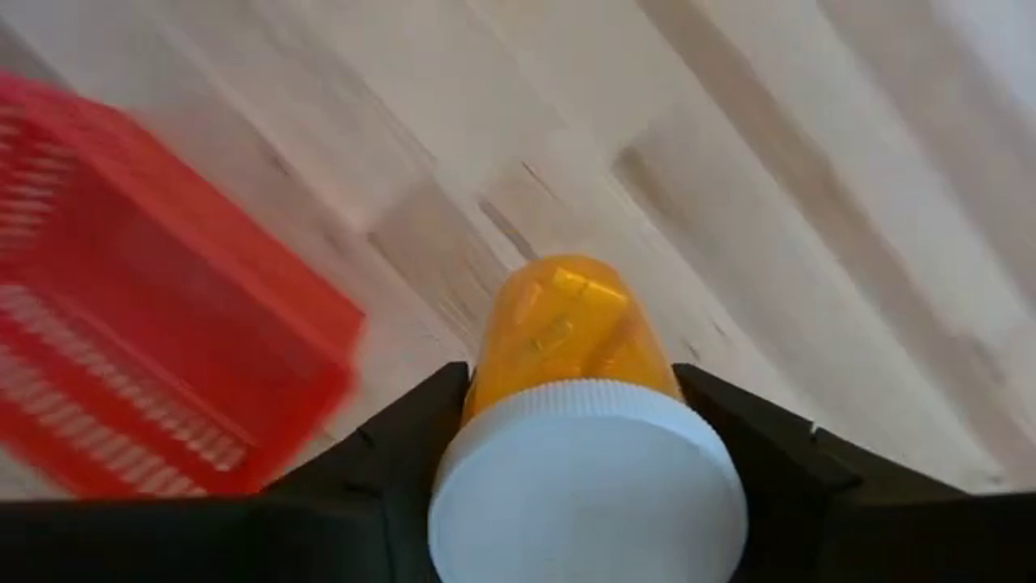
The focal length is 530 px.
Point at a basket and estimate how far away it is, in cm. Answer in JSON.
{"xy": [178, 334], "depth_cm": 22.8}
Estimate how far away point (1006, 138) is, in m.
0.185
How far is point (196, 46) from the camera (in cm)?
19.6
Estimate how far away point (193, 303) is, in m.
0.224
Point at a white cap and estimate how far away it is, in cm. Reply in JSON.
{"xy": [591, 494], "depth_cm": 7.0}
